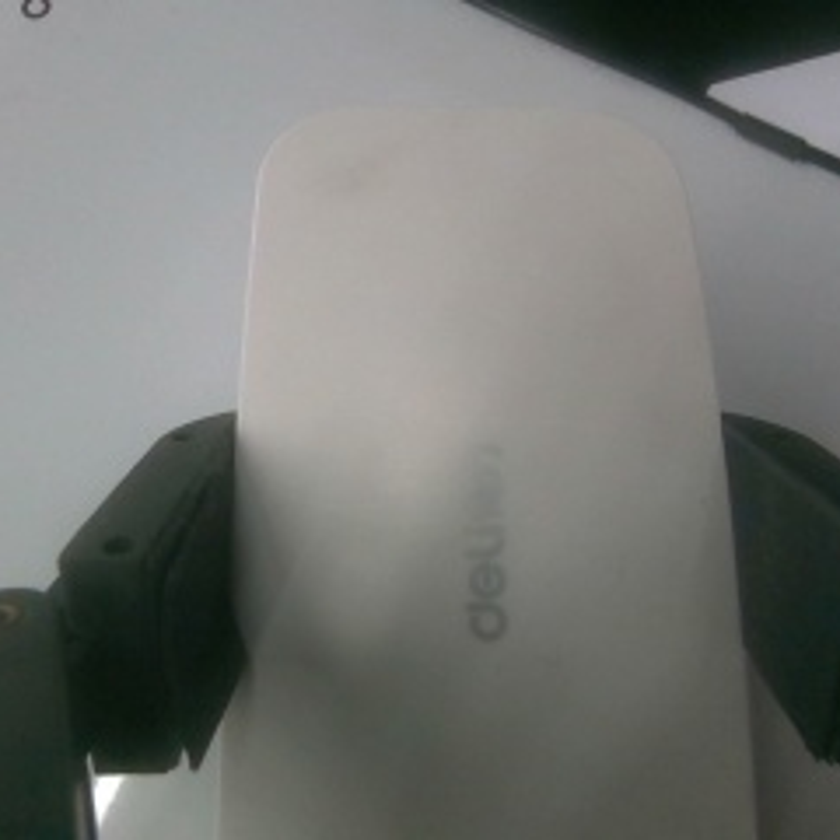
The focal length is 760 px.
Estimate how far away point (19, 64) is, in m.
0.143
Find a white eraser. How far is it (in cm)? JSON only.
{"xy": [491, 691], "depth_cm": 8.4}
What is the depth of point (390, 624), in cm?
8.6
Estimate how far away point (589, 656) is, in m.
0.086
